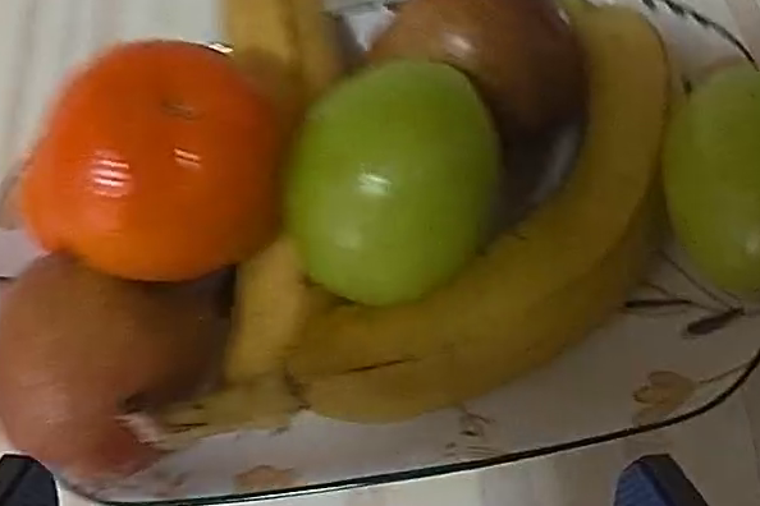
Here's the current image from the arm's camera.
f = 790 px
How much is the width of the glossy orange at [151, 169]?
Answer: The glossy orange at [151, 169]: about 2.5 inches.
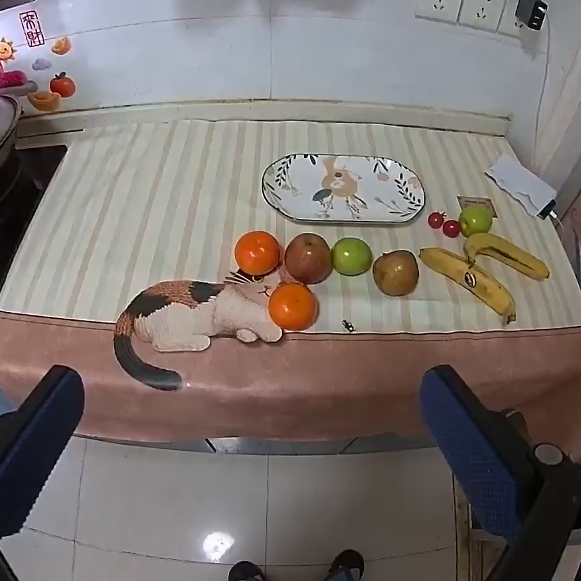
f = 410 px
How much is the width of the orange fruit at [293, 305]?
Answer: The orange fruit at [293, 305]: about 2.6 inches.
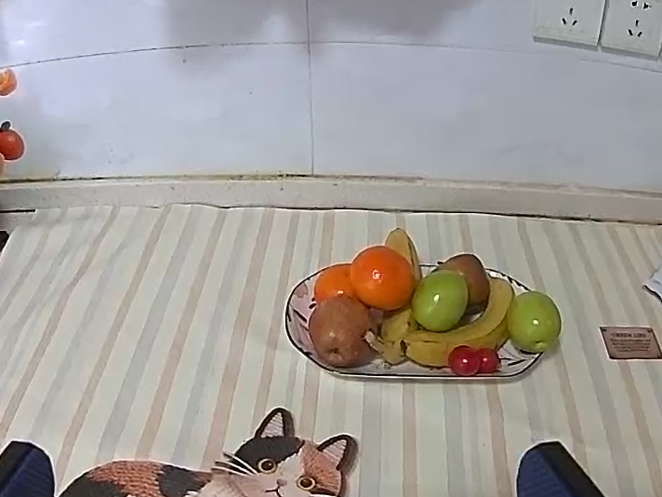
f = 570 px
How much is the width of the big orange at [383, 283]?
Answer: The big orange at [383, 283]: about 2.3 inches.
